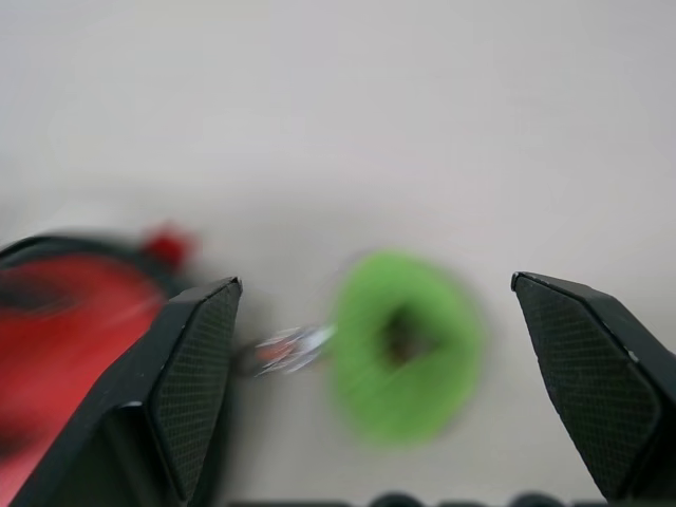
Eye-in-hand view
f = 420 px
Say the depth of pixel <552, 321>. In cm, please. Approximately 9 centimetres.
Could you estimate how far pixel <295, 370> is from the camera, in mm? Approximately 170 millimetres.
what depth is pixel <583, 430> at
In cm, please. Looks like 8 centimetres.
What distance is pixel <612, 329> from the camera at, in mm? Looks like 69 millimetres.
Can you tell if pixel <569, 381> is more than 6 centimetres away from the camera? Yes
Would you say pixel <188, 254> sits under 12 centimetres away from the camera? No
